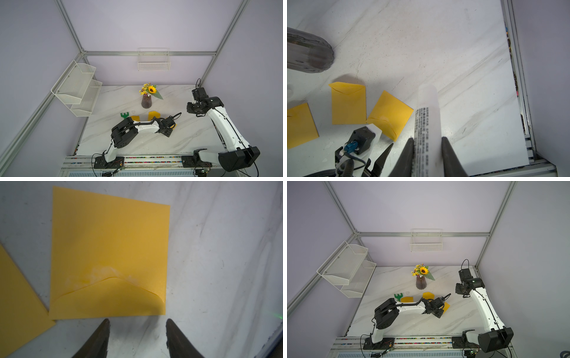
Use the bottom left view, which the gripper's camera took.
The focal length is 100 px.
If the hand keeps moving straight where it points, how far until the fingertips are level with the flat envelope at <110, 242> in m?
0.03 m

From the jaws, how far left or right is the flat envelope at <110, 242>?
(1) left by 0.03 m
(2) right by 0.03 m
(1) left by 0.03 m

